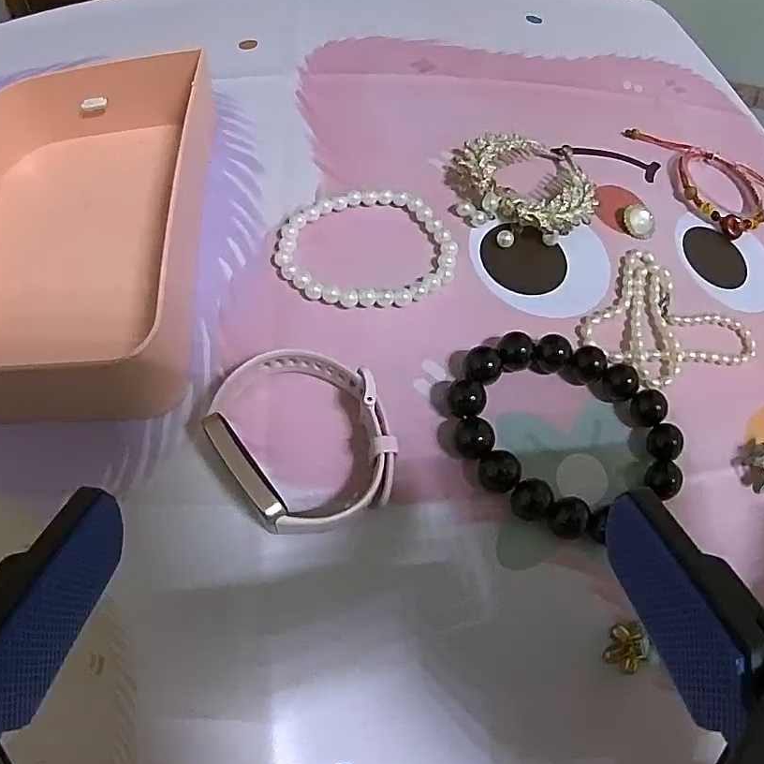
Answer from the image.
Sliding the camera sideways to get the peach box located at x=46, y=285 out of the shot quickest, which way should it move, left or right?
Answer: right
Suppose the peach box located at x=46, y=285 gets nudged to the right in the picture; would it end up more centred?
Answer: yes
